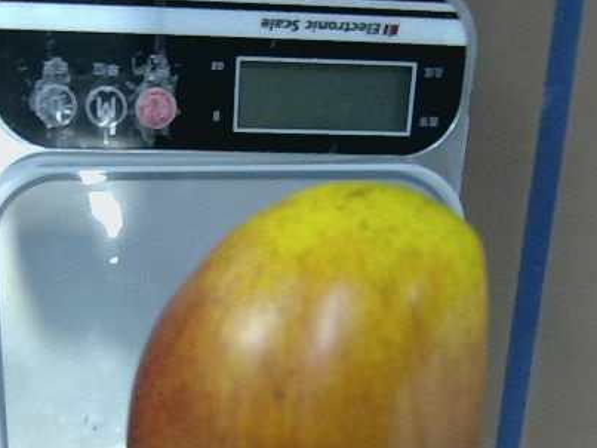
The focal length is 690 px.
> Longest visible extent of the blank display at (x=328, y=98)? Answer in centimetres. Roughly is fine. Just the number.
6
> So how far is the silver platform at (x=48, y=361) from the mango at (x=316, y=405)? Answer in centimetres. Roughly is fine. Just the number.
16
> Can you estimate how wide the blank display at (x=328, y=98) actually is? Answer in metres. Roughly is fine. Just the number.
0.02
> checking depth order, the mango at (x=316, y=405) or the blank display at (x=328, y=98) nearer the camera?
mango
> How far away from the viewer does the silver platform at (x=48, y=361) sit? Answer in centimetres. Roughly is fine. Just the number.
24
